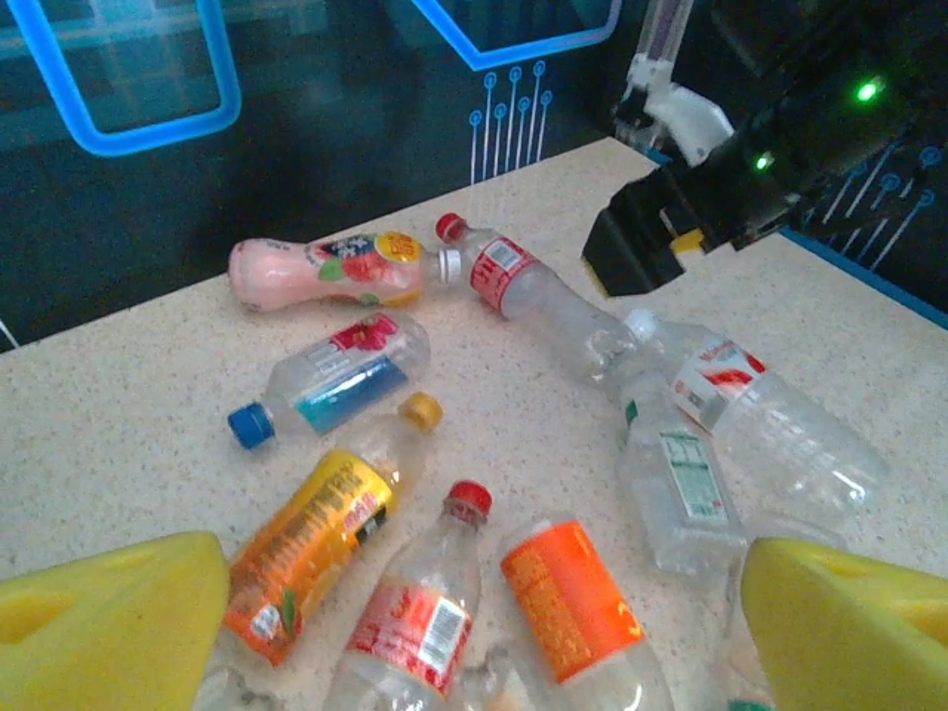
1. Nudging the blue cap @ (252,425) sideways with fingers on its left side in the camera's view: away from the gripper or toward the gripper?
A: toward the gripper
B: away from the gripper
A: toward the gripper
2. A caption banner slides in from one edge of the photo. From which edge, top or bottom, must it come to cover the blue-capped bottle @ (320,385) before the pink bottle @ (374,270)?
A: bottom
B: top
A: bottom
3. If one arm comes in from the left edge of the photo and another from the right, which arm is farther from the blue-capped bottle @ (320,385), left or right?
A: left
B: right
B: right
